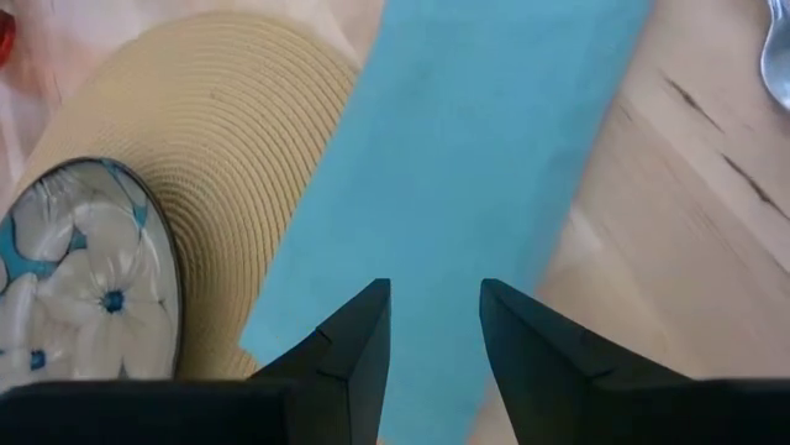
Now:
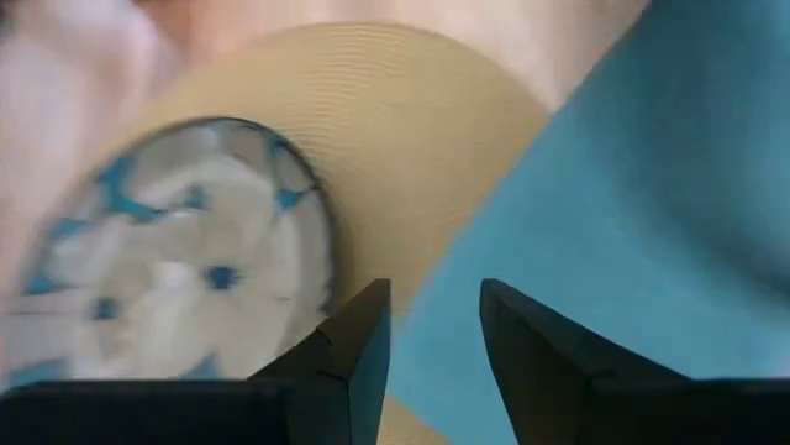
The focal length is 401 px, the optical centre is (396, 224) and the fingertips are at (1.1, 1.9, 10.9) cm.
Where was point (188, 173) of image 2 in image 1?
[65, 220]
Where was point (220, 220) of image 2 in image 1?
[100, 253]
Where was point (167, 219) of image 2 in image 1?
[62, 266]
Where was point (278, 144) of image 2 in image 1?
[117, 169]
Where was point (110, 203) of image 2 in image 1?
[9, 269]
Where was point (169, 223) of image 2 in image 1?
[65, 268]
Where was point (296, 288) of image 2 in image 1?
[166, 285]
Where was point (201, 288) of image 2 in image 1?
[101, 314]
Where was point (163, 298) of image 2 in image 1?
[76, 334]
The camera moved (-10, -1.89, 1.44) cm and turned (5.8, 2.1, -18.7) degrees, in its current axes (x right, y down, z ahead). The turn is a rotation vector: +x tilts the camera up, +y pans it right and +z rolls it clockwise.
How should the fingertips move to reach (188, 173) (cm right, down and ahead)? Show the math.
Match in image 1: (65, 220)
Lens distortion: small
With the camera's turn undone = (65, 220) rotated by (-5.8, -2.1, 18.7) degrees = (56, 150)
Shift in x = 56 - 188 = -132 px
Pixels from centre = 56 - 396 = -340 px
Depth = (focal length × move right - pixels from centre × move ahead) / shift = (401 × (-10) - (-340) × 1.44) / (-132) = (-4010 - (-489.6)) / (-132) = -3520.4 / (-132) = 26.7 cm
Right of the camera ≈ -14.0 cm
Down from the camera ≈ -3.4 cm
From the fingertips = (right, down, depth) - fingertips = (-14.0, -3.4, 26.7) - (1.1, 1.9, 10.9) = (-15.1, -5.3, 15.8) cm
Would the fingertips close on that exact spot? no
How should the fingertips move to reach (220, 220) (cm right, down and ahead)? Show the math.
Match in image 1: (100, 253)
Lens distortion: small
With the camera's turn undone = (100, 253) rotated by (-5.8, -2.1, 18.7) degrees = (77, 193)
Shift in x = 77 - 220 = -143 px
Pixels from centre = 77 - 396 = -319 px
Depth = (focal length × move right - pixels from centre × move ahead) / shift = (401 × (-10) - (-319) × 1.44) / (-143) = (-4010 - (-459.36)) / (-143) = -3550.64 / (-143) = 24.8 cm
Right of the camera = (x - centre x) × depth / focal length = (220 - 396) × 24.8 / 401 = -10.9 cm
Down from the camera = (y - centre y) × depth / focal length = (220 - 224) × 24.8 / 401 = -0.2 cm
From the fingertips = (right, down, depth) - fingertips = (-10.9, -0.2, 24.8) - (1.1, 1.9, 10.9) = (-12.0, -2.1, 13.9) cm
Would the fingertips close on that exact spot? no
